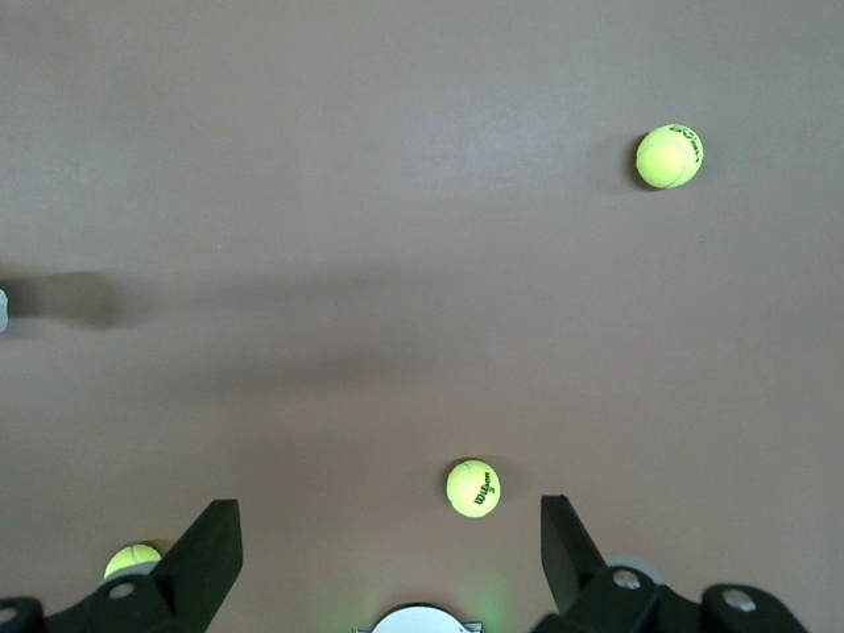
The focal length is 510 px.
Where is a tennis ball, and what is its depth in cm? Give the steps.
Position in the image: (669, 154)
Endpoints: (648, 135), (690, 177)
Size in pixels = √((690 − 648)² + (177 − 135)²) = 59 px
Actual size ≈ 6.2 cm
Distance = focal length × actual size / size in pixels = 510 × 6.2 / 59 = 53.6 cm
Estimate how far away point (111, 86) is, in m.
0.554
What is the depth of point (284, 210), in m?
0.588
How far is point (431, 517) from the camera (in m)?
0.685
